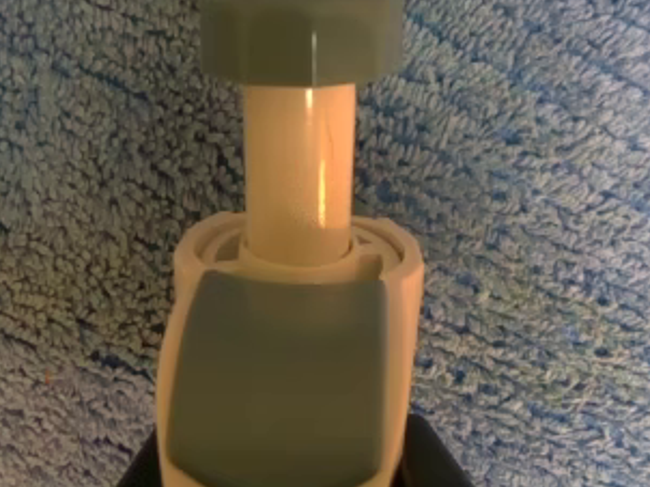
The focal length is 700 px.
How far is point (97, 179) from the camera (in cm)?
10.4
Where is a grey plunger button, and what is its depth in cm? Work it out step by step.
Location: (302, 26)
Opposite edges: (201, 32), (401, 32)
Size in the image = 401 − 201 = 200 px
Actual size ≈ 2.1 cm
Distance from the camera = focal length × actual size ÷ size in the image = 700 × 2.1 ÷ 200 = 7.3 cm
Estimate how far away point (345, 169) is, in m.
0.075
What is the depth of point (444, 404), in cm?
11.7
